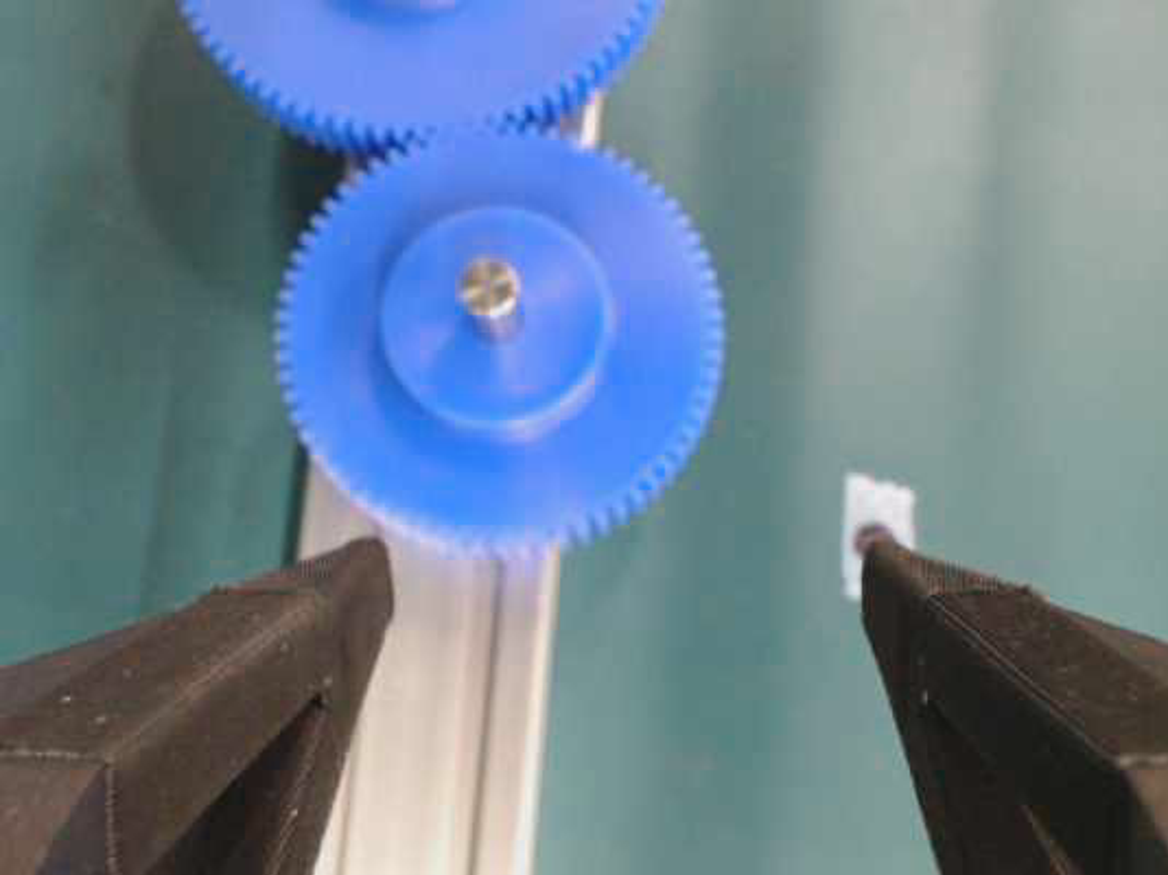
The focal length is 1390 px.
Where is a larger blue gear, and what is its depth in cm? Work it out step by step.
Pixel: (357, 75)
Endpoints: (230, 76), (617, 76)
Apparent size = 617 - 230 = 387 px
Physical size ≈ 8.9 cm
Depth = focal length * physical size / apparent size = 1390 * 8.9 / 387 = 32.0 cm
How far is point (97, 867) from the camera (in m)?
0.089
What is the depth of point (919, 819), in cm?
33.6
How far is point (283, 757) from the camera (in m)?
0.137
